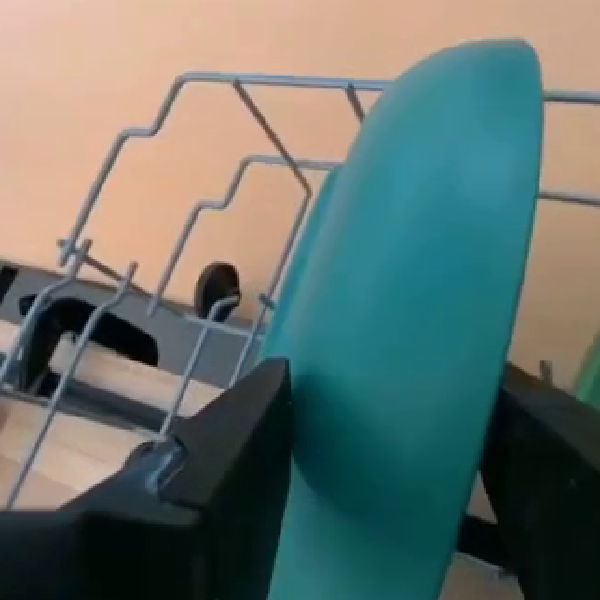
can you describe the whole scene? a smooth teal dish stands upright between two black gripper fingers, with another teal edge just behind it. around it is a grey wire rack, like one from a dishwasher, with a black wheel-like part on the left. the background is a plain peach colour, and a bit of something green shows at the right edge.
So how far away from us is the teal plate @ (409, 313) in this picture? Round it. Approximately 9 centimeters
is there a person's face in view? no, there's no face in view.
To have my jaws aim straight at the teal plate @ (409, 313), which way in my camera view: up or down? Up
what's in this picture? a black gripper is around a teal dish that's standing in a grey wire rack.
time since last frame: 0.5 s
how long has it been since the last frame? 0.5 seconds
